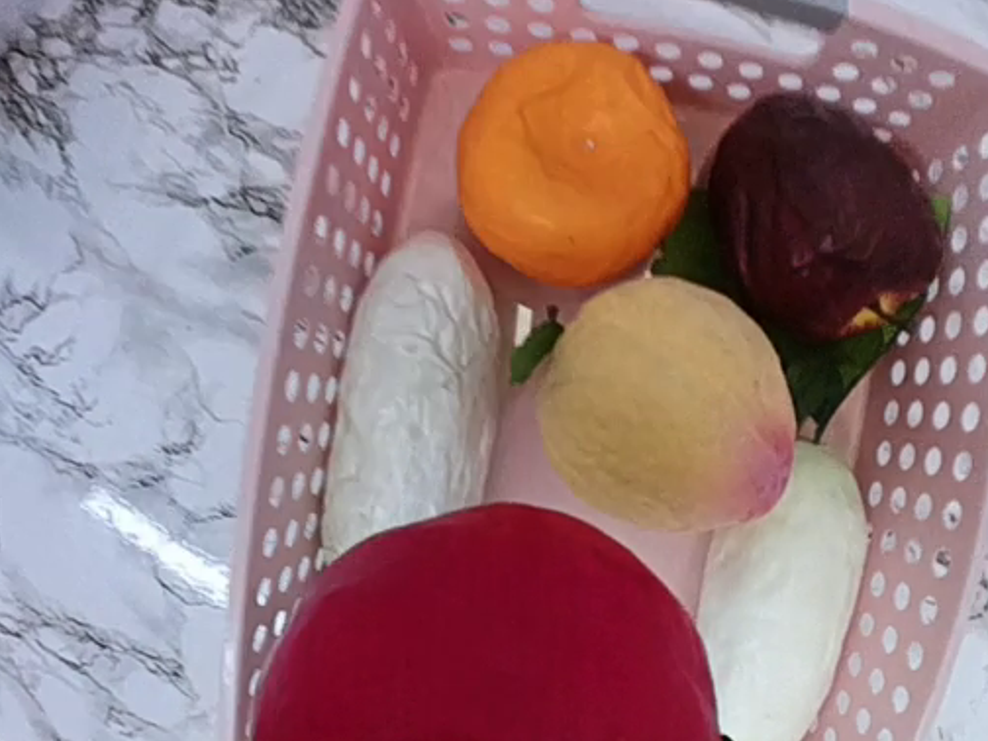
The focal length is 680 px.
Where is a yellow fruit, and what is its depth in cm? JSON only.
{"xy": [665, 412], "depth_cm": 16.7}
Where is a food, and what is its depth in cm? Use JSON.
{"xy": [573, 148], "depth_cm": 18.6}
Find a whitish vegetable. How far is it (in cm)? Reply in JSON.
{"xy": [783, 573], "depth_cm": 18.9}
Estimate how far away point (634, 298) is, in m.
0.182
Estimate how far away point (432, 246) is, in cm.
20.7
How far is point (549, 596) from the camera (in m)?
0.082
